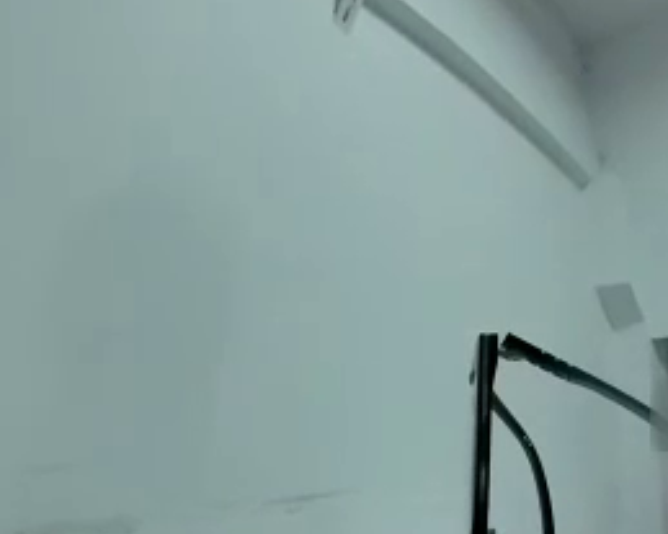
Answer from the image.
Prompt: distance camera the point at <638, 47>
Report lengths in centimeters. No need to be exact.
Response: 167 centimeters

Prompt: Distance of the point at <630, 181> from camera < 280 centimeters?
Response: Yes

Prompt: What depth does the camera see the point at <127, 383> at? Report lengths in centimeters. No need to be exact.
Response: 48 centimeters

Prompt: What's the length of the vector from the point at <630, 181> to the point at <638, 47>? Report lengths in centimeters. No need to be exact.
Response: 90 centimeters

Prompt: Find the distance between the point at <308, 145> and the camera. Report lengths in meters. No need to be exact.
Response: 0.75 meters

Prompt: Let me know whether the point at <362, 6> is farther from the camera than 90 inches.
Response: No

